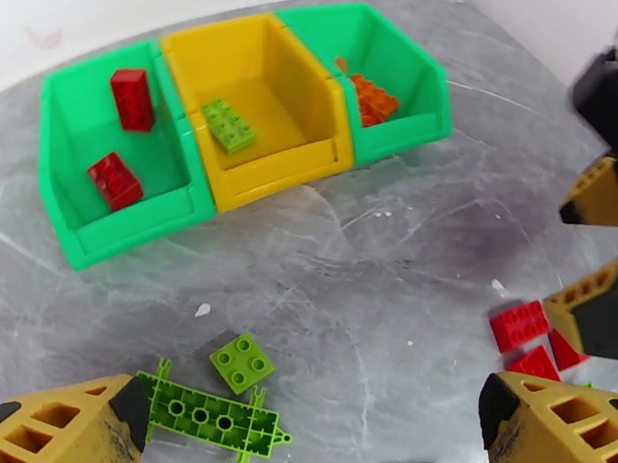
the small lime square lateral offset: left 51 mm
